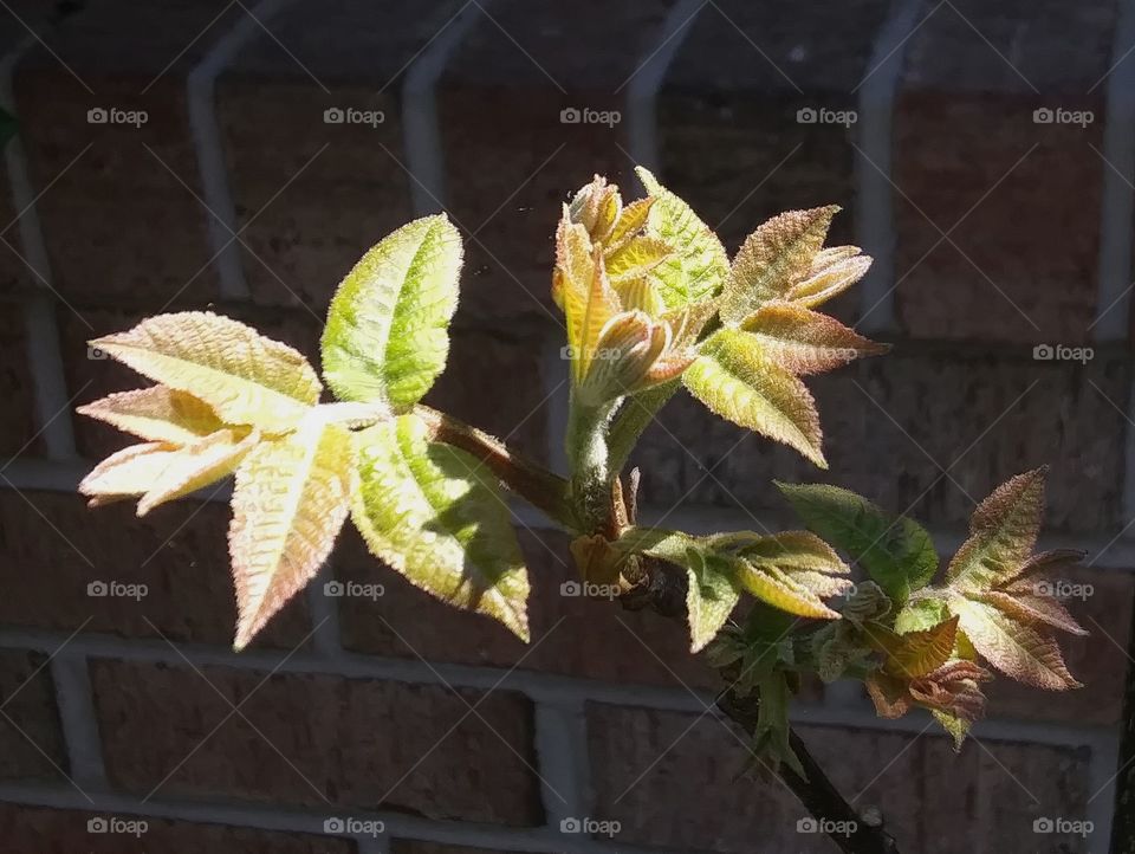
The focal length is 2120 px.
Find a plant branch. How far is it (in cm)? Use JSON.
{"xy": [745, 713], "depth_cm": 64.5}
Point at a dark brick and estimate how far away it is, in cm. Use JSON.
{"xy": [919, 438], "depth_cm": 78.6}
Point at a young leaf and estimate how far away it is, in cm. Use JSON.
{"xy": [221, 368], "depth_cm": 58.6}
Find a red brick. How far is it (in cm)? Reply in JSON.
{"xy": [851, 762], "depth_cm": 86.2}
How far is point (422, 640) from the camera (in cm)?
87.7
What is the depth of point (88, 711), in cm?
94.1
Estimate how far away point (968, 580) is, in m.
0.634
